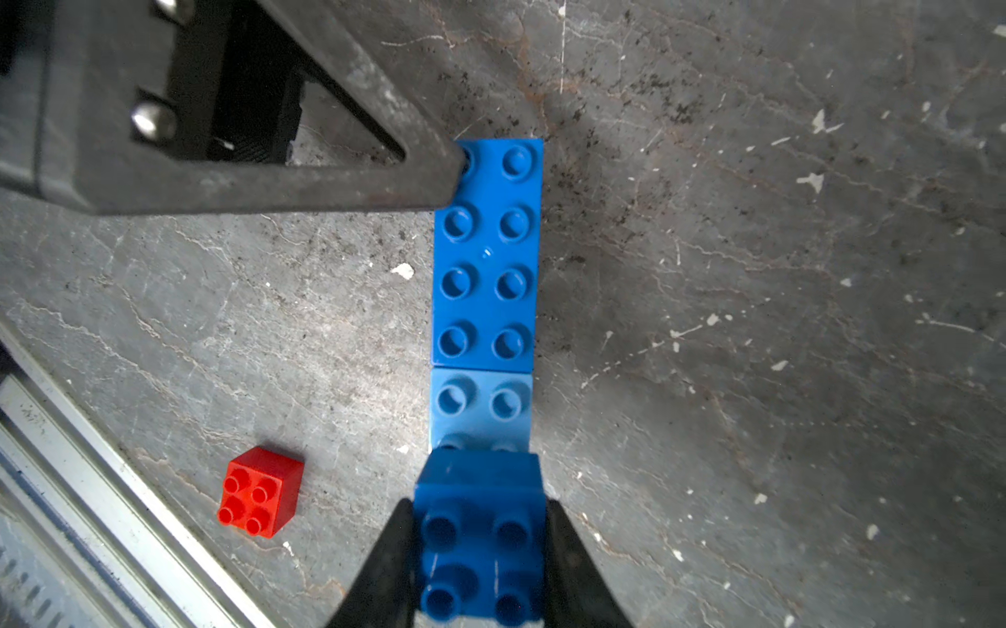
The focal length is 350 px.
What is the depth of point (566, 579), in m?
0.067
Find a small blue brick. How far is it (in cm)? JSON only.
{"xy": [487, 236], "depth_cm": 10.5}
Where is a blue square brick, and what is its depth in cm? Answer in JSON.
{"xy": [480, 402], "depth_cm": 10.8}
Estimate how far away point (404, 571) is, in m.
0.073
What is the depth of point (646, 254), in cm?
17.3
